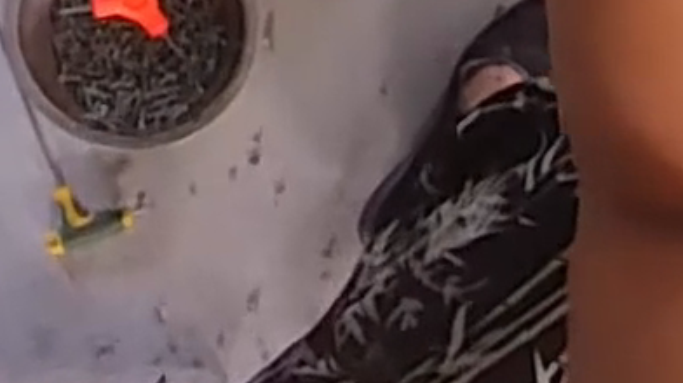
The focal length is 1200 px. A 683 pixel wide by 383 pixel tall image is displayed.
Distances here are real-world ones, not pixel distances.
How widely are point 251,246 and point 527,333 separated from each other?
535mm

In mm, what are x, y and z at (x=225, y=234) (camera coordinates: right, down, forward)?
(-92, 34, 954)

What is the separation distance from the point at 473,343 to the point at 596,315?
0.09 meters

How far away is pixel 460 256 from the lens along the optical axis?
1.553 feet

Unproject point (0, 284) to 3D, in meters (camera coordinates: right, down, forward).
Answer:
(-0.262, 0.072, 0.917)

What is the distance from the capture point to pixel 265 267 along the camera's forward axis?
0.96m

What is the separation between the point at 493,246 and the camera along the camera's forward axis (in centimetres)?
45.8

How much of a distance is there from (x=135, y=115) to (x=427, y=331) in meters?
0.51

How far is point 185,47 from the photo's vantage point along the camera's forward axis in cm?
92.9

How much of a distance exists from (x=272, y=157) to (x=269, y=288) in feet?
0.34

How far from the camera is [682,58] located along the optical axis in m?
0.33

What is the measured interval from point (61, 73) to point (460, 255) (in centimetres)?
52.7

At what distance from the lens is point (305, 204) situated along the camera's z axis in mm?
966

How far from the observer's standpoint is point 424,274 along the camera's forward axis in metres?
0.49

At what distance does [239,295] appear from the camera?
0.96 m

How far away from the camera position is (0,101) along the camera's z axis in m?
0.92

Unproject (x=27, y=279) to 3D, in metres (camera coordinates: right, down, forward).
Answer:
(-0.242, 0.068, 0.919)

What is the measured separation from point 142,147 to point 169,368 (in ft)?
0.58
